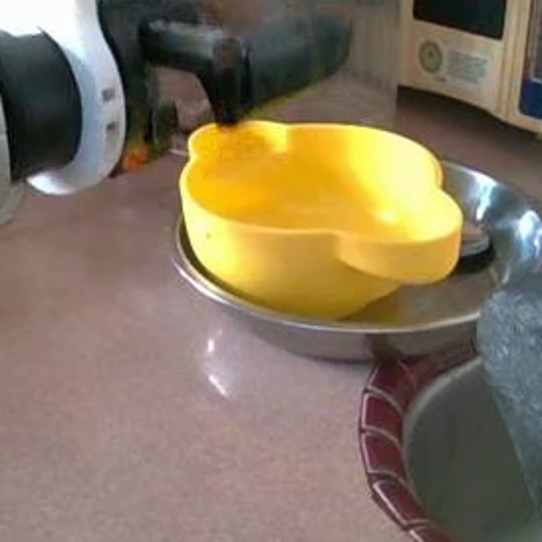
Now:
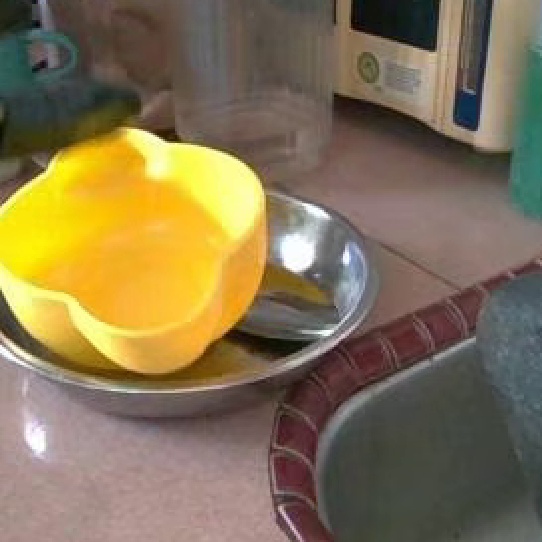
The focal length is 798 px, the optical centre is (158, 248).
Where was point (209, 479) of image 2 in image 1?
[302, 458]
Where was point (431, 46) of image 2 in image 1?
[498, 35]
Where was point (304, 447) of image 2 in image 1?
[391, 428]
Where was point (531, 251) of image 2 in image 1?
out of view
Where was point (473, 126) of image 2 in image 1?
[540, 114]
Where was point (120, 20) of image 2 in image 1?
hidden
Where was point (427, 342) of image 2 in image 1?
hidden
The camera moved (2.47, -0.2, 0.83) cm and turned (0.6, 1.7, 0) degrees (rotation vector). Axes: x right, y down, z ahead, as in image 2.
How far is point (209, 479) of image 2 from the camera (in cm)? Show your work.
In image 1: (302, 458)
Lens distortion: small
Without the rotation = (302, 458) rotated by (-0.6, -1.7, 0) degrees = (278, 466)
Disparity in x = 278 - 209 = 69 px
Pixels from centre = 278 - 158 = 120 px
Depth = (focal length × move right - pixels from centre × move ahead) / disparity = (798 × 2.47 - 120 × 0.83) / 69 = (1971.06 - 99.6) / 69 = 1871.46 / 69 = 27.1 cm
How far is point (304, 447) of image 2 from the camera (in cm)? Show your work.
In image 1: (391, 428)
Lens distortion: small
Without the rotation = (391, 428) rotated by (-0.6, -1.7, 0) degrees = (366, 435)
Disparity in x = 366 - 304 = 62 px
Pixels from centre = 366 - 158 = 208 px
Depth = (focal length × move right - pixels from centre × move ahead) / disparity = (798 × 2.47 - 208 × 0.83) / 62 = (1971.06 - 172.64) / 62 = 1798.42 / 62 = 29.0 cm
